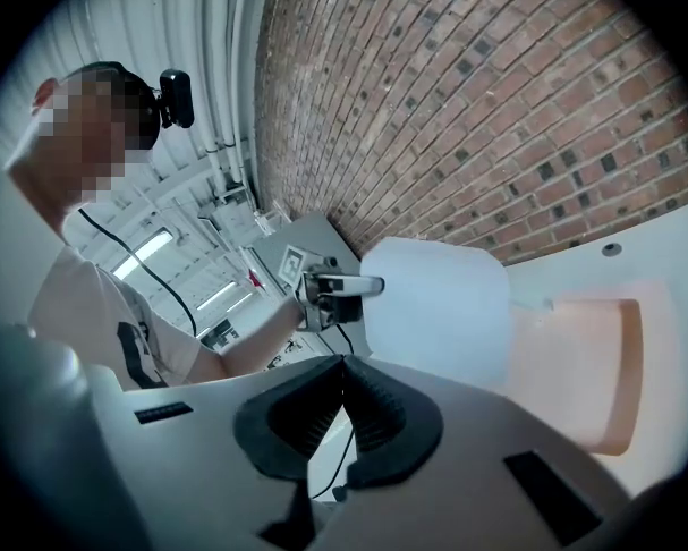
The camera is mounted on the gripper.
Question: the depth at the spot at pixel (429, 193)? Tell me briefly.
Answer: The spot at pixel (429, 193) sits about 564 millimetres away.

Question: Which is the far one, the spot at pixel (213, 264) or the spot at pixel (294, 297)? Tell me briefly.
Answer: It's the spot at pixel (213, 264).

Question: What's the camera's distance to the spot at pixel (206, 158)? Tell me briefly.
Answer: Its depth is about 1376 millimetres.

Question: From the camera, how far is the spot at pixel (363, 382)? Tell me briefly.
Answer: The camera is 83 millimetres from the spot at pixel (363, 382).

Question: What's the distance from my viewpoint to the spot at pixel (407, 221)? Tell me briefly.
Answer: Maybe 719 millimetres.

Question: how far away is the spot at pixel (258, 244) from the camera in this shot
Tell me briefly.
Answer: It's about 896 millimetres away.

